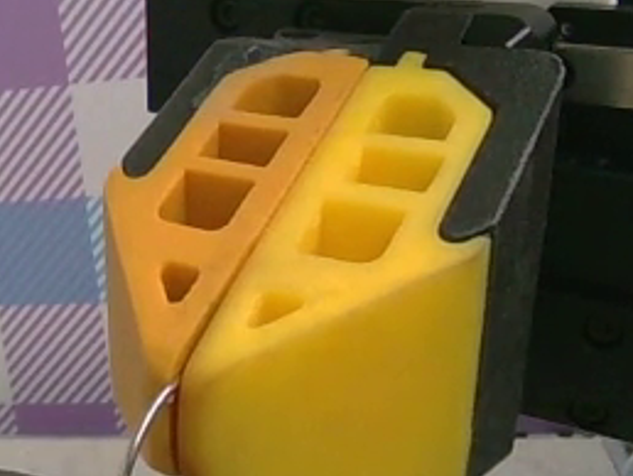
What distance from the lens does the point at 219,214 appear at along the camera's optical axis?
0.123m

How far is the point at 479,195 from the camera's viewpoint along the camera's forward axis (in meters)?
0.116

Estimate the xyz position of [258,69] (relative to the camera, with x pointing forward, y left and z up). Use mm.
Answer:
(144, 9, 25)

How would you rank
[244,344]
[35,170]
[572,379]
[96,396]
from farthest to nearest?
[96,396]
[35,170]
[572,379]
[244,344]

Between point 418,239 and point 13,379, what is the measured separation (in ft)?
2.394

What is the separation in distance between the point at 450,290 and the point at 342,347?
0.013 metres

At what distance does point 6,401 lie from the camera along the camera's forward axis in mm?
787

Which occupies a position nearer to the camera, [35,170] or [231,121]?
[231,121]

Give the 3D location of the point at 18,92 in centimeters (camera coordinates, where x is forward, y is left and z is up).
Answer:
(70.5, 22.5, 11.1)

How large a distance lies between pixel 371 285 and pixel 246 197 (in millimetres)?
22

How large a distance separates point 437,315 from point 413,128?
0.036 meters

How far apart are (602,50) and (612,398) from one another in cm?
5.5

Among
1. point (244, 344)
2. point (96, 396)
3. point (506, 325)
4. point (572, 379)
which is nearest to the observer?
point (244, 344)

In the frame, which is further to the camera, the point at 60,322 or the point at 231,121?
the point at 60,322

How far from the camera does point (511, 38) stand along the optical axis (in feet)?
0.490

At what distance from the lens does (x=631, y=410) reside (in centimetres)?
16.3

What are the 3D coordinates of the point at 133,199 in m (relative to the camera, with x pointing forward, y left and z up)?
(0.121, 0.023, 0.005)

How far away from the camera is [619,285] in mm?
161

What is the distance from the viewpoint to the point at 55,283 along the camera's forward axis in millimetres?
753

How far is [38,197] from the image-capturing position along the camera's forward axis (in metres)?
0.731

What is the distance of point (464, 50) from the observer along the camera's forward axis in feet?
0.476

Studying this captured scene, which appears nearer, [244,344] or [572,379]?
[244,344]
